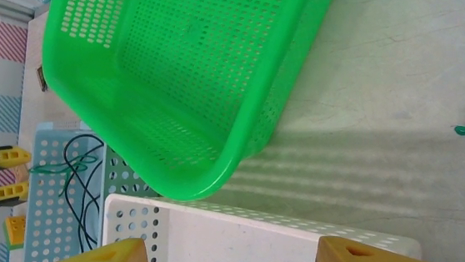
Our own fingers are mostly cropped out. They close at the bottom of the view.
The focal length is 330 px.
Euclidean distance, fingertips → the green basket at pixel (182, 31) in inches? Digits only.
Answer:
14
